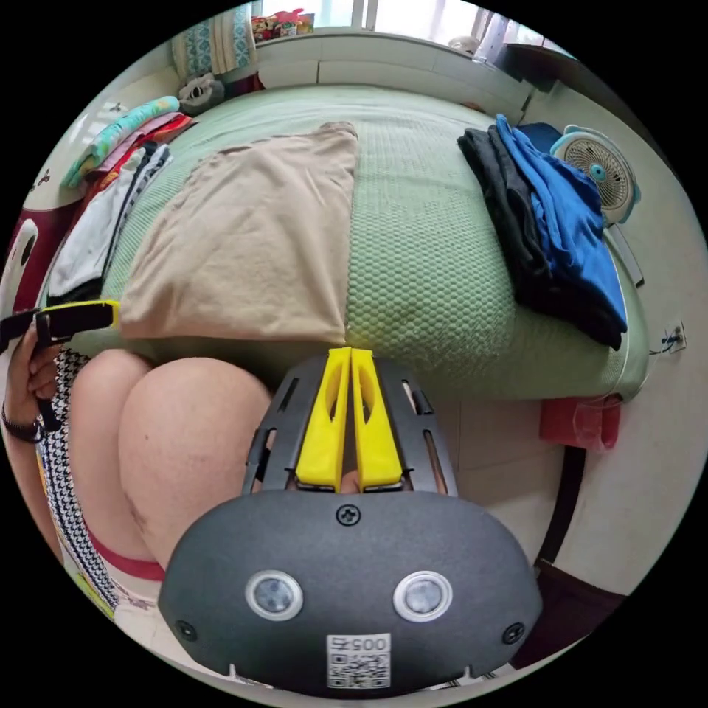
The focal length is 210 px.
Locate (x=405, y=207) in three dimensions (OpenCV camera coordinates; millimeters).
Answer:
(53, -158, 179)

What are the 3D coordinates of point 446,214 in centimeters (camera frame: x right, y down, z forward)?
(9.8, -15.5, 17.9)

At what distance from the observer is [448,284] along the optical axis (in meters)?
0.161

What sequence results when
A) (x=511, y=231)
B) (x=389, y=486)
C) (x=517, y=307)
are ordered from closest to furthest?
(x=389, y=486) → (x=511, y=231) → (x=517, y=307)

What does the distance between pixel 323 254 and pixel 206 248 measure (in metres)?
0.125

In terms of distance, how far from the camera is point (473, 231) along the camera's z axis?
174 mm

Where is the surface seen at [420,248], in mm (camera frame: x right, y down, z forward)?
(57, -98, 165)

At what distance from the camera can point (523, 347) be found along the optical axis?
0.552ft

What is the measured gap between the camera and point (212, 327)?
14.7 centimetres

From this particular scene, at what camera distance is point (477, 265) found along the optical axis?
0.539 ft

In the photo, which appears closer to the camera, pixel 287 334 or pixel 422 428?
pixel 422 428

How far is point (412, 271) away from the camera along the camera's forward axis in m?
0.162

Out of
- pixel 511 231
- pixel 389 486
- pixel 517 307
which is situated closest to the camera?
pixel 389 486

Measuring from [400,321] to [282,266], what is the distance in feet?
0.356

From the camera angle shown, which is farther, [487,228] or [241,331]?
[487,228]

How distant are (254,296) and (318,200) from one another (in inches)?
4.97

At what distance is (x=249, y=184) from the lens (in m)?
0.185

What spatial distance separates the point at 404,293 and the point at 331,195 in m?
0.140

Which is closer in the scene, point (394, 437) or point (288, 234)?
point (394, 437)

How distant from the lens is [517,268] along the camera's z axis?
0.443 feet

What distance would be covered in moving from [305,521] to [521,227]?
0.756 ft

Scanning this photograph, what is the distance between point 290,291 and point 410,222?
13.3cm

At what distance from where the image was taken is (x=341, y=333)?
155 mm
